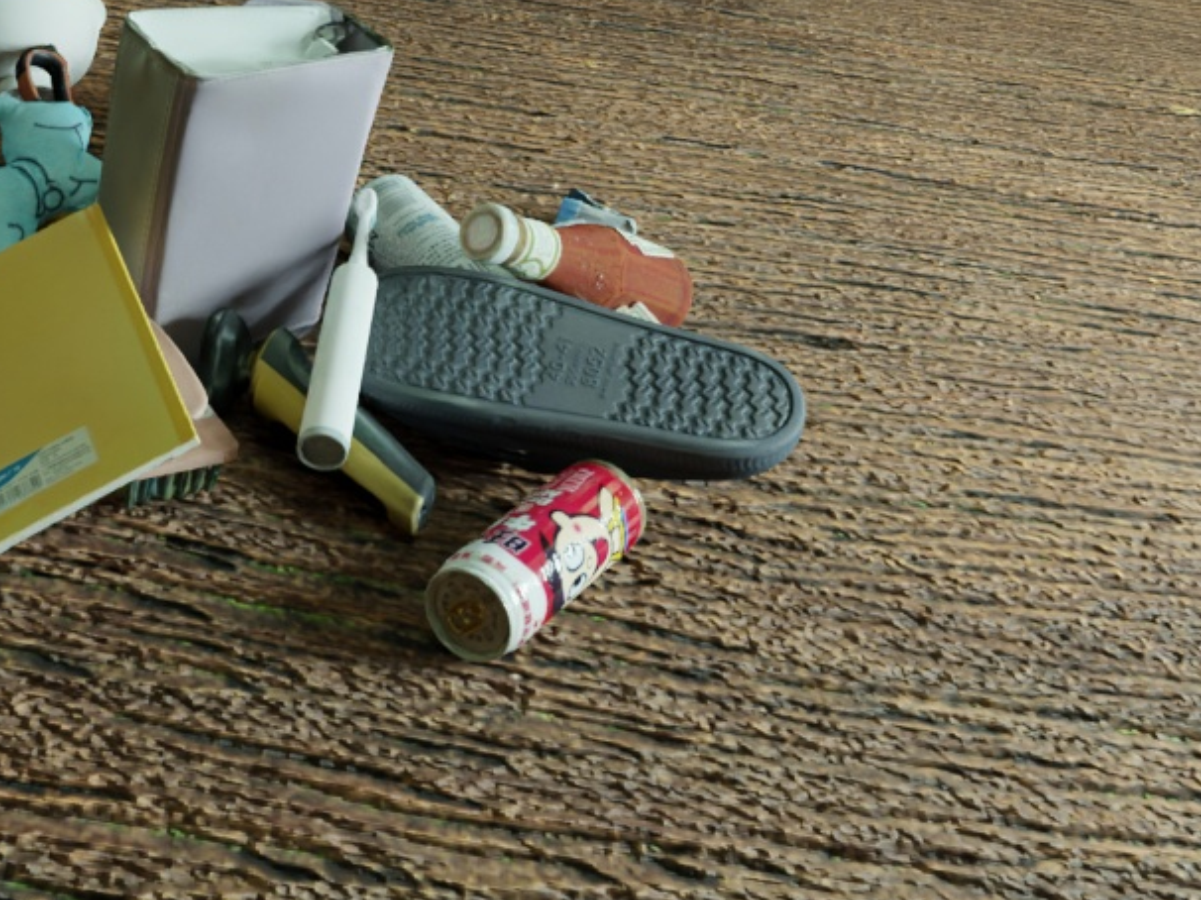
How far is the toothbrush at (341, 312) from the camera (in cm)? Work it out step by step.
Edges: (369, 186), (318, 471)
True size across the view ~ 15.8 cm
Size in the image = sqrt((369 - 318)**2 + (471 - 186)**2) = 290 px
Focal length ~ 1820 px
Depth = focal length * true size / size in the image = 1820 * 15.8 / 290 = 99.2 cm
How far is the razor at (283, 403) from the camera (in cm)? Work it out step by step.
Edges: (202, 335), (436, 489)
True size across the view ~ 15.0 cm
Size in the image = sqrt((436 - 202)**2 + (489 - 335)**2) = 280 px
Depth = focal length * true size / size in the image = 1820 * 15.0 / 280 = 97.5 cm
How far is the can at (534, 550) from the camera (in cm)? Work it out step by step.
Edges: (436, 638), (632, 481)
True size across the view ~ 12.5 cm
Size in the image = sqrt((632 - 436)**2 + (638 - 481)**2) = 251 px
Depth = focal length * true size / size in the image = 1820 * 12.5 / 251 = 90.6 cm
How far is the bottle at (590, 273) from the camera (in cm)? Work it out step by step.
Edges: (461, 221), (693, 298)
True size across the view ~ 14.6 cm
Size in the image = sqrt((693 - 461)**2 + (298 - 221)**2) = 244 px
Depth = focal length * true size / size in the image = 1820 * 14.6 / 244 = 108.9 cm
